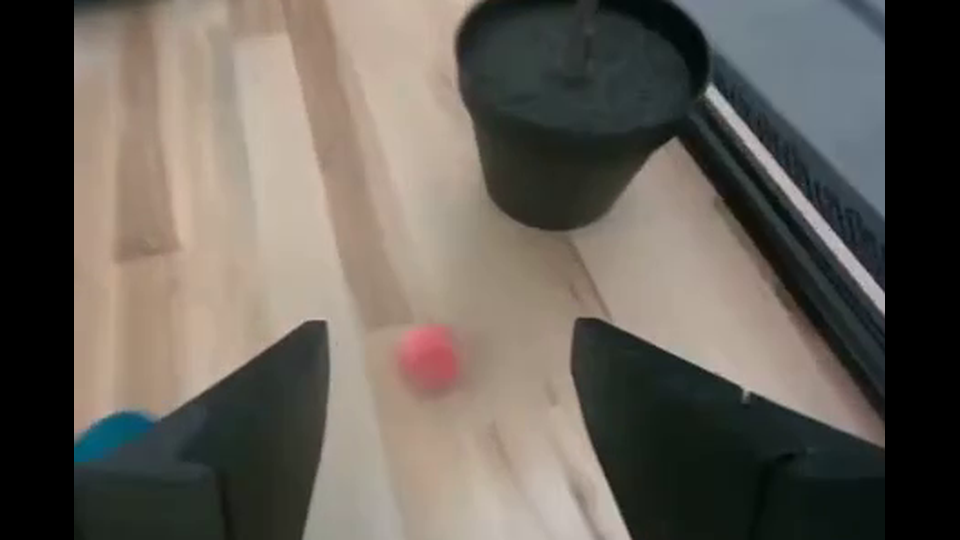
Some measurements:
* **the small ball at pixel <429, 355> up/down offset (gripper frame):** down by 102 mm
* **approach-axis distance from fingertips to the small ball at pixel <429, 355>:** 159 mm
